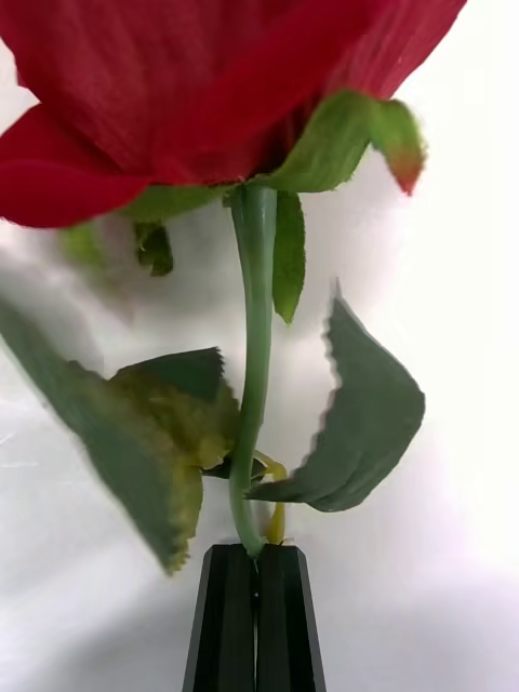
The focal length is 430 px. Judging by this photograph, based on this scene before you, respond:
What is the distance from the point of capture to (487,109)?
0.450 ft

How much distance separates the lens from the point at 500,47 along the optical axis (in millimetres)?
136

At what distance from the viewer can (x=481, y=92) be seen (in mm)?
136

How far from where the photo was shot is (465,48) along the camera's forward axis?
13.4 cm

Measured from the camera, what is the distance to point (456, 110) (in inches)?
5.33

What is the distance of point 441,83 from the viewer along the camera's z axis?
5.27 inches
